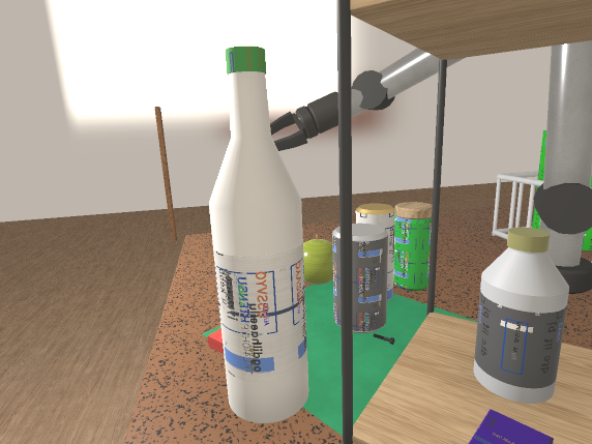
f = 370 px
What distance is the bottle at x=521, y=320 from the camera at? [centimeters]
29.6 centimeters
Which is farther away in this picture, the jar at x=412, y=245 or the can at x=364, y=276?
the jar
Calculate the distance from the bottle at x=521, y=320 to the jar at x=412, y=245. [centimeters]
23.4 centimeters
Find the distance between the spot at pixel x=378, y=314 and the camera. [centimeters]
43.6 centimeters
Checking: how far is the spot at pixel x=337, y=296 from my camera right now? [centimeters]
44.4 centimeters
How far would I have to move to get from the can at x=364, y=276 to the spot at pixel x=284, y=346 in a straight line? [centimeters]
15.3 centimeters
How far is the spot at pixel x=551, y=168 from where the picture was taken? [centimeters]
51.3 centimeters
